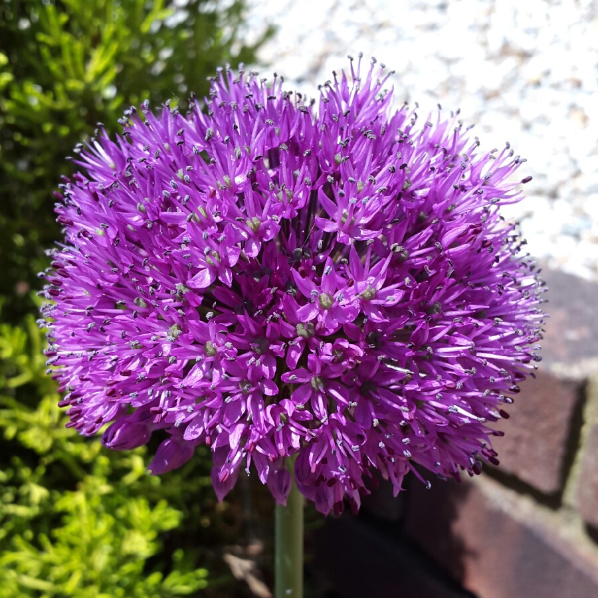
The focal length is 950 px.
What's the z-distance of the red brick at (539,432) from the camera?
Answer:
60.9 centimetres
